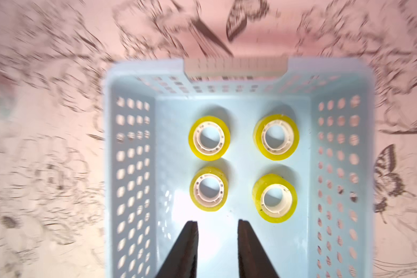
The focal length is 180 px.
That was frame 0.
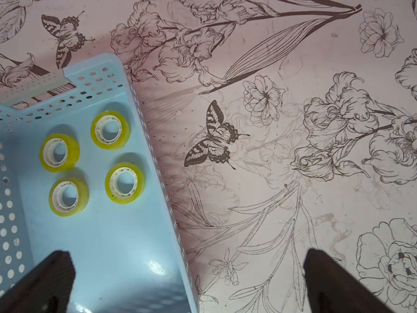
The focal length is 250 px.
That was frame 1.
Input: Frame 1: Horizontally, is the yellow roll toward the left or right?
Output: Left.
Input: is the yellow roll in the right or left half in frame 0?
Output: Right.
